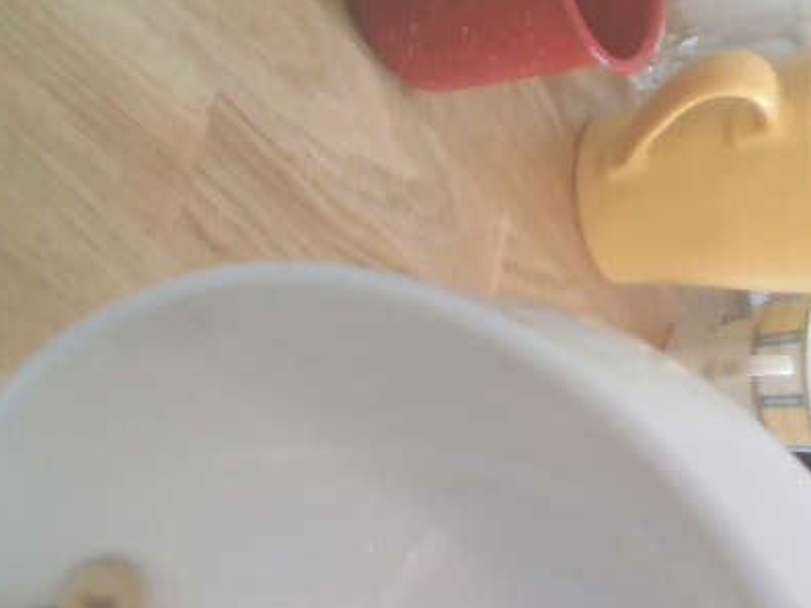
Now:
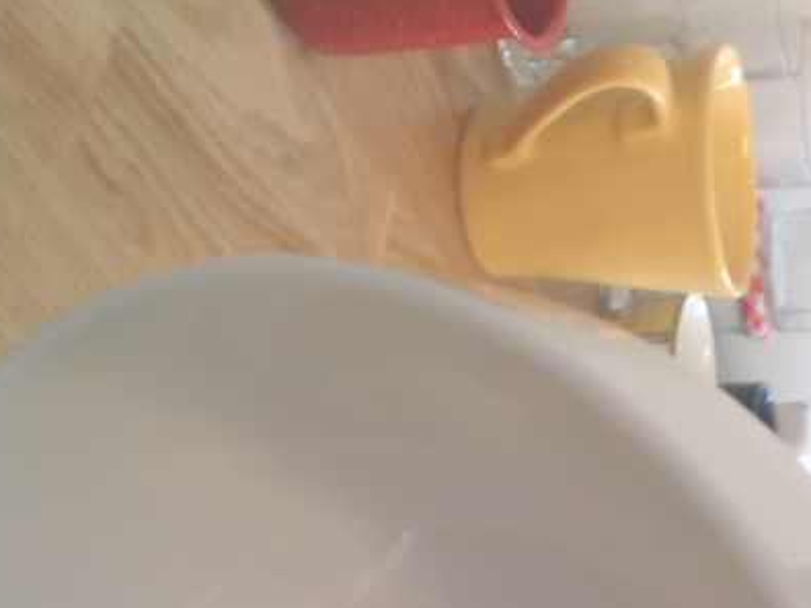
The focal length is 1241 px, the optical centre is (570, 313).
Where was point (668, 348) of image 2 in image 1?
[798, 347]
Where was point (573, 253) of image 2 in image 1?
[693, 261]
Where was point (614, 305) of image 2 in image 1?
[754, 301]
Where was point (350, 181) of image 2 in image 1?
[460, 211]
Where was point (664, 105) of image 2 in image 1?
[771, 110]
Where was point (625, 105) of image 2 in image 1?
[733, 112]
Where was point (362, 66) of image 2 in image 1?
[467, 96]
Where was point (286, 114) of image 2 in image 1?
[390, 154]
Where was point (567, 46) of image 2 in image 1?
[688, 46]
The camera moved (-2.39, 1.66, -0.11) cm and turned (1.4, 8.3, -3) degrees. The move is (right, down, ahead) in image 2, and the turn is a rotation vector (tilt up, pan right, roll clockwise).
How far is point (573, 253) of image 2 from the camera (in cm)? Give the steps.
In image 1: (693, 261)
Lens distortion: small
Without the rotation = (693, 261) rotated by (-1.4, -8.3, 3) degrees = (515, 293)
Disparity in x = 515 − 573 = -58 px
Pixels from centre = 515 − 570 = -55 px
Depth = (focal length × move right − pixels from centre × move ahead) / disparity = (1241 × (-2.39) − (-55) × (-0.11)) / (-58) = (-2965.99 − 6.05) / (-58) = -2972.04 / (-58) = 51.2 cm
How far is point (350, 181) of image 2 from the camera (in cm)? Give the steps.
In image 1: (460, 211)
Lens distortion: small
Without the rotation = (460, 211) rotated by (-1.4, -8.3, 3) degrees = (280, 229)
Disparity in x = 280 − 350 = -70 px
Pixels from centre = 280 − 570 = -290 px
Depth = (focal length × move right − pixels from centre × move ahead) / disparity = (1241 × (-2.39) − (-290) × (-0.11)) / (-70) = (-2965.99 − 31.9) / (-70) = -2997.89 / (-70) = 42.8 cm
